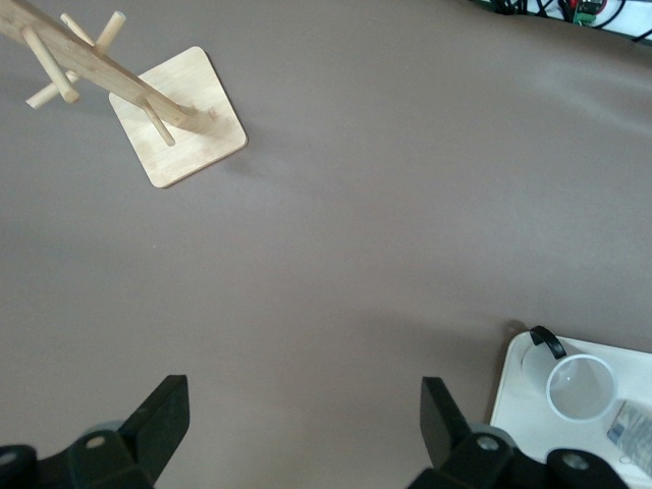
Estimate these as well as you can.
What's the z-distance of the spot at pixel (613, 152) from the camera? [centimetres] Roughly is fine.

Looks like 59 centimetres.

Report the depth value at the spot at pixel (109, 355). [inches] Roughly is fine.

The depth is 25 inches.

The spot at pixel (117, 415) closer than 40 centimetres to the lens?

No.

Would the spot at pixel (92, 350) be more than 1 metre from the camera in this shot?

No.

